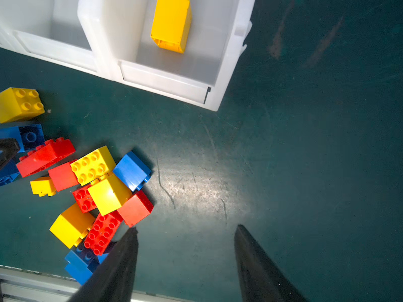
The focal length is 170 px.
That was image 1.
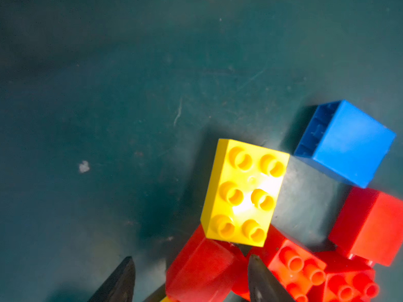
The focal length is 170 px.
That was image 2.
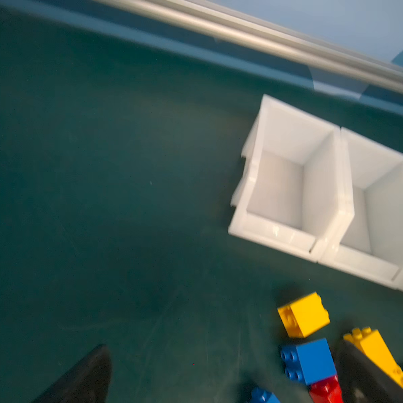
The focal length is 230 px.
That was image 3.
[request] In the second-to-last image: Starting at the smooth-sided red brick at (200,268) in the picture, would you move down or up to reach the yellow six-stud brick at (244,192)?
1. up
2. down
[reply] 1
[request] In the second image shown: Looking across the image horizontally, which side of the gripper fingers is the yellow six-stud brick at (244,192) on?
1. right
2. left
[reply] 1
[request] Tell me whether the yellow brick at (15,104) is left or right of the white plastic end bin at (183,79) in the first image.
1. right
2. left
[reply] 2
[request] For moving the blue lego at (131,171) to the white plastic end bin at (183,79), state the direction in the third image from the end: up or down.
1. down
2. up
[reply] 2
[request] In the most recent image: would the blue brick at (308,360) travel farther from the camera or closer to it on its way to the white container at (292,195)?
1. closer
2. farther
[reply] 2
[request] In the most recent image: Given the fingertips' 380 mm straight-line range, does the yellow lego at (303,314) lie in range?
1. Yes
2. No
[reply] 1
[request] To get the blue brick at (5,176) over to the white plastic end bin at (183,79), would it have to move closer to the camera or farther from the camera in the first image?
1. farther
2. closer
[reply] 2
